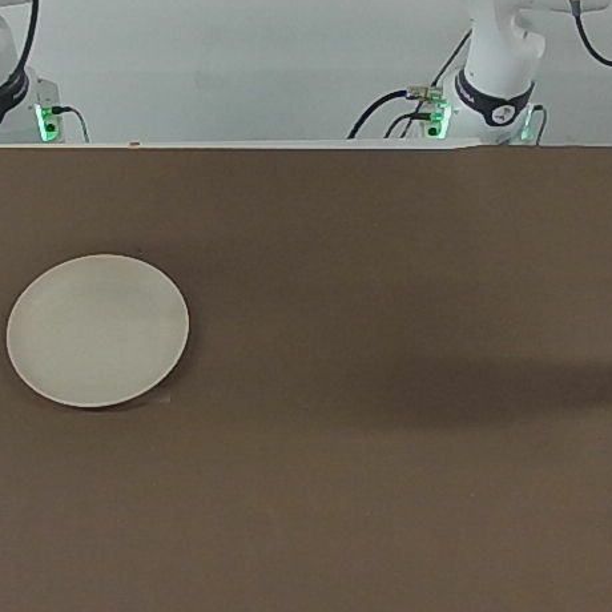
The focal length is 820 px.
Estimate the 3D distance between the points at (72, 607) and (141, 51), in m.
1.33
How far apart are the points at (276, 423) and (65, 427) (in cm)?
25.0
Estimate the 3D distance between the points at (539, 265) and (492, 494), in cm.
35.1
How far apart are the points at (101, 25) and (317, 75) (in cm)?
50.9
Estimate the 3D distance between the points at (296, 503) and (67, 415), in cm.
29.0
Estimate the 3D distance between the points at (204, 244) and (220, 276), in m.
0.06
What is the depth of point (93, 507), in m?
0.91
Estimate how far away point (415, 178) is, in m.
1.22
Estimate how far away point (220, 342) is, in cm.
104.3
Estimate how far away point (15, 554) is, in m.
0.88
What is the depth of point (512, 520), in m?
0.91
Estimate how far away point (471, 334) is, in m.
1.05
